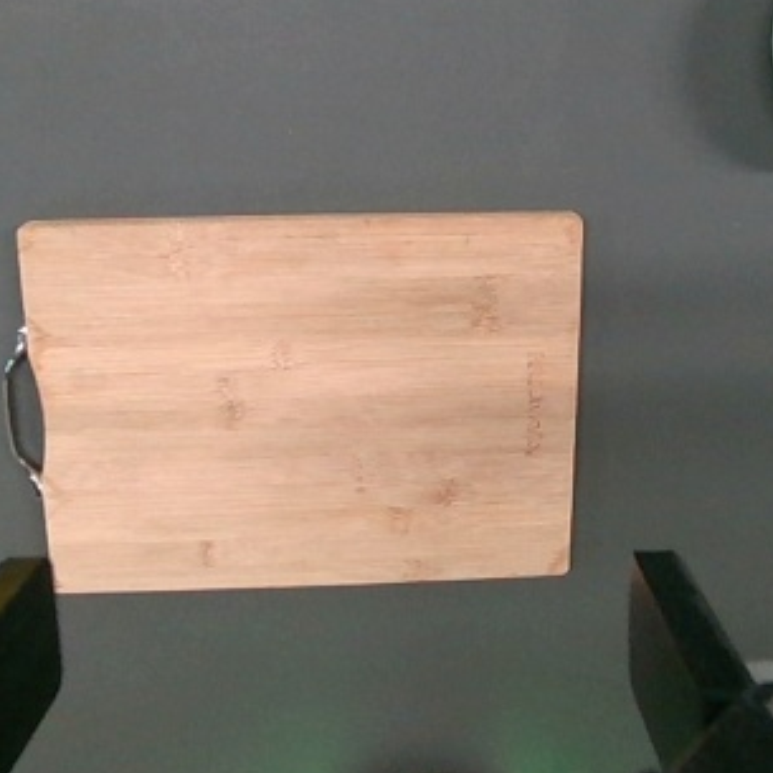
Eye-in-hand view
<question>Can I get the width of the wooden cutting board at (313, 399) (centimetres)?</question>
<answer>32.4</answer>
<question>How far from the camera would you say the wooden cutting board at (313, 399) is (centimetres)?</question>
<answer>60.3</answer>
